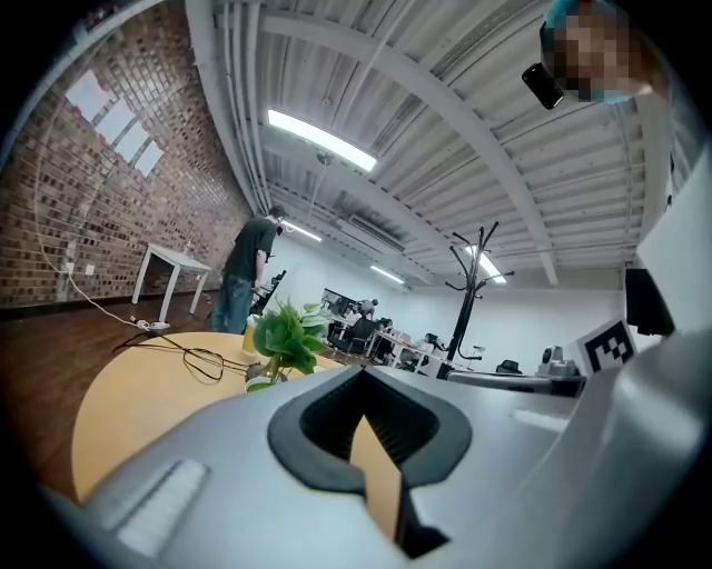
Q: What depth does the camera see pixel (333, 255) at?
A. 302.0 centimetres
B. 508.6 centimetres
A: B
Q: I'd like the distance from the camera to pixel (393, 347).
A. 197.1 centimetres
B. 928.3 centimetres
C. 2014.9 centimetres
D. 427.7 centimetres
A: D
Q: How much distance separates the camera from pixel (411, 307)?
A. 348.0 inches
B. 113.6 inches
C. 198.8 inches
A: C
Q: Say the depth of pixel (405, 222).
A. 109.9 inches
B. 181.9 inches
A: A
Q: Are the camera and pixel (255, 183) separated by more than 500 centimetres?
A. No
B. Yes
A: A
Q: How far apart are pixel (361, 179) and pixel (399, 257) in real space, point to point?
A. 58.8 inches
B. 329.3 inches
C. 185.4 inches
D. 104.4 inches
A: D
